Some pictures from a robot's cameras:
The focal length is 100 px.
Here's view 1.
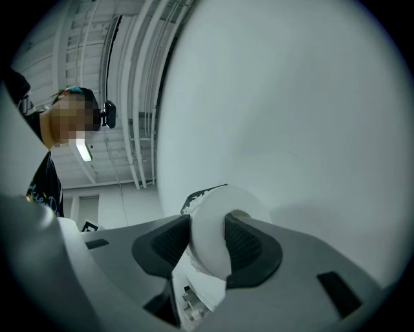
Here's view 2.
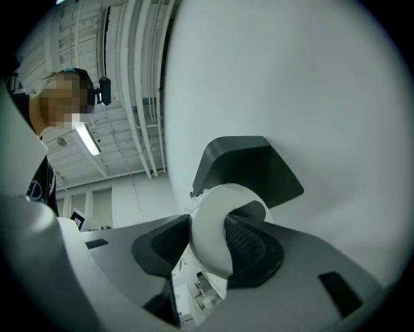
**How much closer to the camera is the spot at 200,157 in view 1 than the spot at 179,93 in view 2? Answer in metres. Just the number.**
0.152

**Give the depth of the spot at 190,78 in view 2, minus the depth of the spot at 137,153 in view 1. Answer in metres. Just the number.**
-1.240

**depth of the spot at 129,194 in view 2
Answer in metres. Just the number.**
1.992

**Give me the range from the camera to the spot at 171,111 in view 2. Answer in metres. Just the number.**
0.802

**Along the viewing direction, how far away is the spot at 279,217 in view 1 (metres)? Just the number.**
0.130

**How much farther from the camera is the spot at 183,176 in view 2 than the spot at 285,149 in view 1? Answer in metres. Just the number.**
0.610

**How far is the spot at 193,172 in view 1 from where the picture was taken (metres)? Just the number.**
0.387

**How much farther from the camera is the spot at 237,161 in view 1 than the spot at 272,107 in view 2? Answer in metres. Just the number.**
0.089

